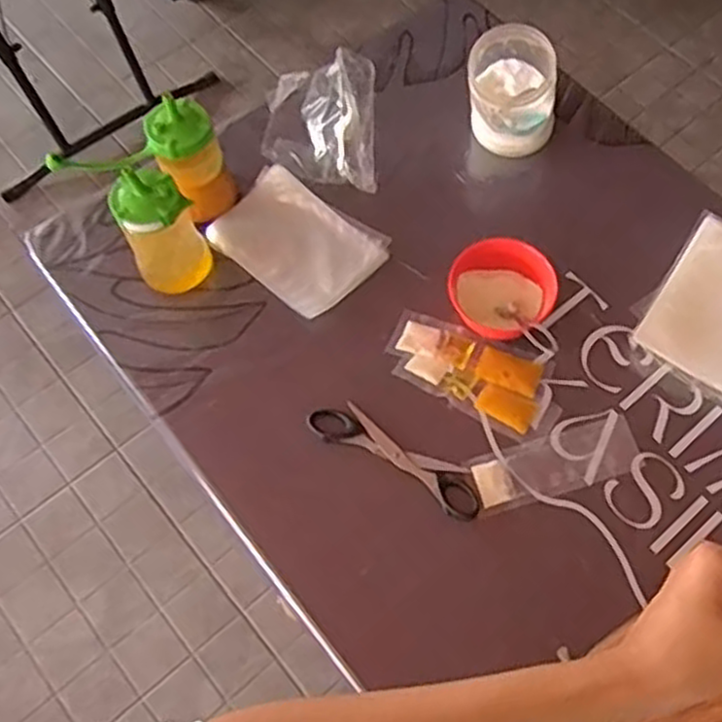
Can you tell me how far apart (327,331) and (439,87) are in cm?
34.5

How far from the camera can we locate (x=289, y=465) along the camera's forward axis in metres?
0.711

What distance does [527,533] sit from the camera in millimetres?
665

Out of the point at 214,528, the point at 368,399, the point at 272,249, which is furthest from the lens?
the point at 214,528

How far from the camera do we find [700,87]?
1765 mm

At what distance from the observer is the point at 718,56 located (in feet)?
5.908

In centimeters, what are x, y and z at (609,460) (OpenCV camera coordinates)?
(22.8, 9.1, 68.5)

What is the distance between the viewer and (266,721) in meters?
0.361

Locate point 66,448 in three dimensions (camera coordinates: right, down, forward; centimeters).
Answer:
(-53.8, 16.1, 152.0)

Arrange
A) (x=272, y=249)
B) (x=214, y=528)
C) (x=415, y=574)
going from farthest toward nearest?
(x=214, y=528) > (x=272, y=249) > (x=415, y=574)

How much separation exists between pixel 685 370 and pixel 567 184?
25.9cm

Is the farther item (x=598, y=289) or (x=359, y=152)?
(x=359, y=152)

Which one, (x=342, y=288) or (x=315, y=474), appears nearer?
(x=315, y=474)

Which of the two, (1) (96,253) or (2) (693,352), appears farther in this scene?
(1) (96,253)

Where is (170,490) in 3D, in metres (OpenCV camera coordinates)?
(-0.335, 0.231, 1.446)

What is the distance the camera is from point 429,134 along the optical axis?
0.864 m

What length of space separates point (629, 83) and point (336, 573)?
155.0 cm

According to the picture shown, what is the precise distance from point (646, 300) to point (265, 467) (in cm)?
39.2

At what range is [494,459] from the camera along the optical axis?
0.695 metres

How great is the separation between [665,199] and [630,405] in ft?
0.773

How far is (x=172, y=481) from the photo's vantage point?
1.449 meters

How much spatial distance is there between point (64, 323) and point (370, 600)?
1.193m

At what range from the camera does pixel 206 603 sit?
4.487ft
